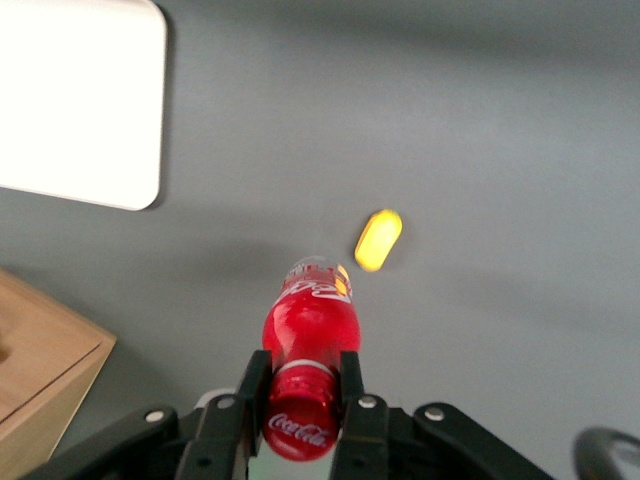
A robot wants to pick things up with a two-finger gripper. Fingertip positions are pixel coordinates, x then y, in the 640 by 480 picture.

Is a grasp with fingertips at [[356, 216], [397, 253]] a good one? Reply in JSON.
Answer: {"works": true}

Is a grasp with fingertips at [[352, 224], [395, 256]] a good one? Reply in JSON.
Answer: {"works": true}

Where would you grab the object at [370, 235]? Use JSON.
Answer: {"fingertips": [[356, 226], [395, 246]]}

